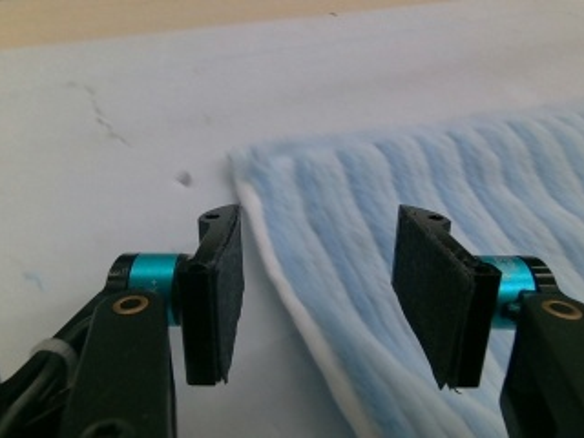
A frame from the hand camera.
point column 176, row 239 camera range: 5 in.
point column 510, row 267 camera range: 3 in.
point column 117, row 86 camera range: 7 in.
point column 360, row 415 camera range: 5 in.
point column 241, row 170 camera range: 6 in.
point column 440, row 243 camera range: 3 in.
